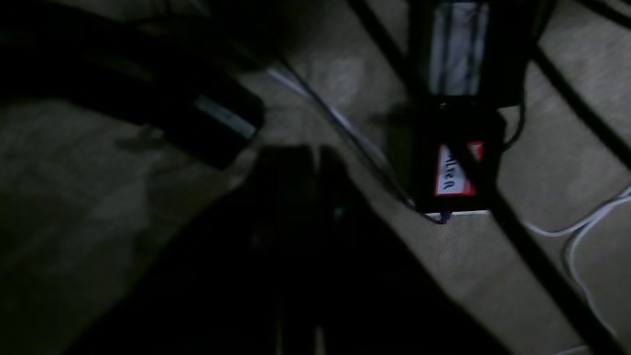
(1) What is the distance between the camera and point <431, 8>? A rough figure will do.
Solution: 552 millimeters
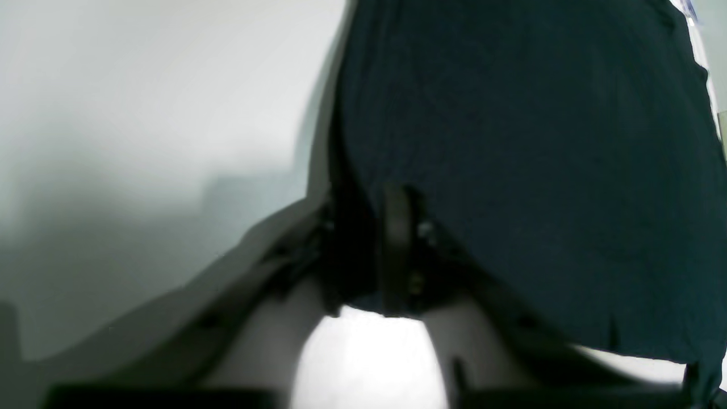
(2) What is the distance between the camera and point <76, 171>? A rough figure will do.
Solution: 92 millimeters
